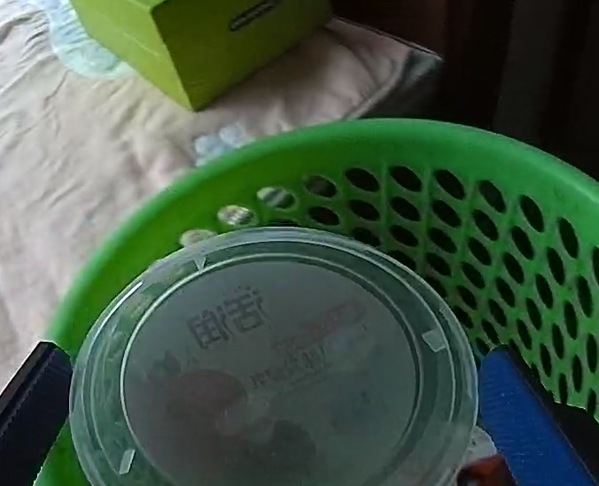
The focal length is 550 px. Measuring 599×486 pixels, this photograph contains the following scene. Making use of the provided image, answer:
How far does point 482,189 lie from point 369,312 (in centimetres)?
16.7

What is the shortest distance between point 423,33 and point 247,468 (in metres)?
0.347

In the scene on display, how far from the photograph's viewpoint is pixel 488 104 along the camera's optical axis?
45.6cm

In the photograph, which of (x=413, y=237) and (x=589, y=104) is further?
(x=589, y=104)

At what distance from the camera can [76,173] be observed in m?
0.335

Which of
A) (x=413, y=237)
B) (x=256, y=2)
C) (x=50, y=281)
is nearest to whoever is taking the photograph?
(x=50, y=281)

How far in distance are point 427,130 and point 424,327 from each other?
16.1cm

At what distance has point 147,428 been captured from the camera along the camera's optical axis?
0.120m

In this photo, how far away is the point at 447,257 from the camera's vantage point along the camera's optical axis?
0.313m

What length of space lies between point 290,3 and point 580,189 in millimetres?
239

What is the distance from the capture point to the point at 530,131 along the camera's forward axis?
66.3 centimetres

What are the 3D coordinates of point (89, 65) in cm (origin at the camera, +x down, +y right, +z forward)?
(-14.9, -17.8, 42.2)

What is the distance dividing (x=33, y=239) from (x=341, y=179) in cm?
18.7

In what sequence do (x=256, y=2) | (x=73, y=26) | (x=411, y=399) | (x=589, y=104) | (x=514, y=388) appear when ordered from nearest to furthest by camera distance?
(x=514, y=388)
(x=411, y=399)
(x=256, y=2)
(x=73, y=26)
(x=589, y=104)

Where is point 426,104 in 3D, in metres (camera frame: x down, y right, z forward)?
(-0.100, 0.094, 0.385)

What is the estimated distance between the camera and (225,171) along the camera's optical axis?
267 mm

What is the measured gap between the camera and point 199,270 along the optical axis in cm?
13.2

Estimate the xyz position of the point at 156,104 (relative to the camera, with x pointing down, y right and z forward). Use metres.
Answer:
(-0.099, -0.102, 0.372)

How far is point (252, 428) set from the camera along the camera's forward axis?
0.121 meters

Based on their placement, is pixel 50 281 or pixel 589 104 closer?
pixel 50 281

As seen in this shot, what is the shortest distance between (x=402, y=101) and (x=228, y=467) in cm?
29.8

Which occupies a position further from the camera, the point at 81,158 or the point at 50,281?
the point at 81,158

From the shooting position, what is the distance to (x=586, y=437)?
8.0 centimetres
